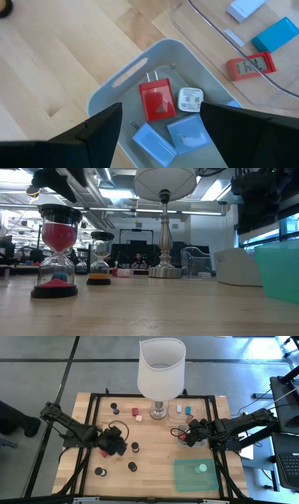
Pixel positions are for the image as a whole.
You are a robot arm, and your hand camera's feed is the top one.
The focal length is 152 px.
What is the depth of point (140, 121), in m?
0.24
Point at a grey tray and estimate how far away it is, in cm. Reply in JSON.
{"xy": [112, 88], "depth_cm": 19.3}
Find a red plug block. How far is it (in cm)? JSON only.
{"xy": [156, 100], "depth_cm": 21.7}
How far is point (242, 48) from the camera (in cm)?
25.8
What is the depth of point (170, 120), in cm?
23.5
